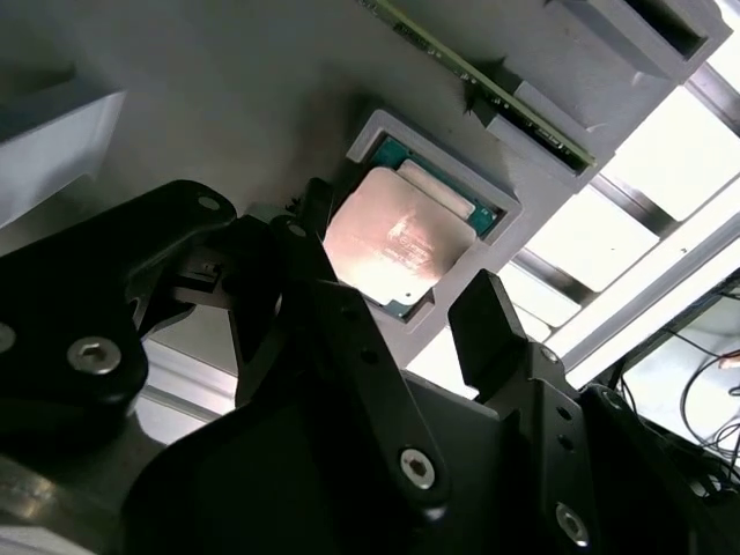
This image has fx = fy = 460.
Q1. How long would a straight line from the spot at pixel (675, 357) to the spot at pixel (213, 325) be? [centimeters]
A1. Roughly 129.8cm in a straight line.

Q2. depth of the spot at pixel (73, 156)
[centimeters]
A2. Looks like 13.7cm.

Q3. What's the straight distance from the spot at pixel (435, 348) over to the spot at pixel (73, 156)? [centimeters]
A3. roughly 15.5cm

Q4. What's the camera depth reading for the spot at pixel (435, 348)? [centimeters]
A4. I'd say 20.7cm.

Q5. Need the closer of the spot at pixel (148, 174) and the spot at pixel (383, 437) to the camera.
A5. The spot at pixel (383, 437) is closer.

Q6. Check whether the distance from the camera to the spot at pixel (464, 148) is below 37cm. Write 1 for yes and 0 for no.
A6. 1

